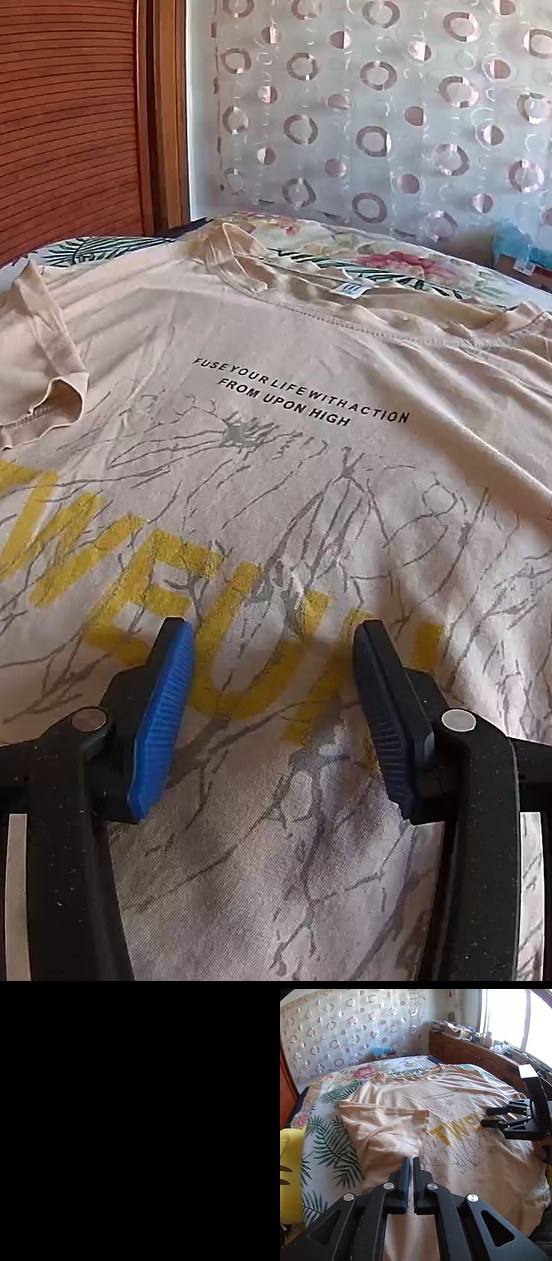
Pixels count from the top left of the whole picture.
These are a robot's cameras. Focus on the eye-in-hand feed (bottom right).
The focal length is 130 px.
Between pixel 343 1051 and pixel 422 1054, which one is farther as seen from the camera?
pixel 422 1054

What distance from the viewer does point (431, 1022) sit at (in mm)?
1686

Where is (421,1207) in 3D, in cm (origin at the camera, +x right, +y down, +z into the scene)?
(0.3, 4.7, 6.3)

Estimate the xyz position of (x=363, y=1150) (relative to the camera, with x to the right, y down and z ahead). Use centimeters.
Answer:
(-7.4, 3.7, 17.1)

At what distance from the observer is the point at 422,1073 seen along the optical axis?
15.01 inches

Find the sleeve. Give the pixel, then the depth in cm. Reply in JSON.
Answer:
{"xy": [383, 1125], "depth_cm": 21.5}

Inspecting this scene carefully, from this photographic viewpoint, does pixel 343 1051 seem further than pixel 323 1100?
Yes

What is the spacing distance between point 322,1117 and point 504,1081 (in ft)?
4.943

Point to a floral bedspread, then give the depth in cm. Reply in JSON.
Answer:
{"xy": [331, 1148], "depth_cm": 19.4}

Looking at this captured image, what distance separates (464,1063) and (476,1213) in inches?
70.86

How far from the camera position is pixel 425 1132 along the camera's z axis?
8.64 inches

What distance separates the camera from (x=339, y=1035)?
125.9 centimetres

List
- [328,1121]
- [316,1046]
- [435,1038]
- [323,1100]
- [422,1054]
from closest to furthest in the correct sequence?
[328,1121]
[323,1100]
[316,1046]
[435,1038]
[422,1054]

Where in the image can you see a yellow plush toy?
(283, 1167)

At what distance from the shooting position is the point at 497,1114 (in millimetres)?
245

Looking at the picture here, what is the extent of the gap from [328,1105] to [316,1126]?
78mm

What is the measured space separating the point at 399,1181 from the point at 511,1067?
144.9cm

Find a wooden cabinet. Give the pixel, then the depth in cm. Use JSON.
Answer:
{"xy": [467, 1051], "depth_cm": 138.4}

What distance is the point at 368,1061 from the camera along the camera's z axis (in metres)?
1.739

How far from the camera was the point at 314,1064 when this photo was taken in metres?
1.312

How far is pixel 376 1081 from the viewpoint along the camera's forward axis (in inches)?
13.51
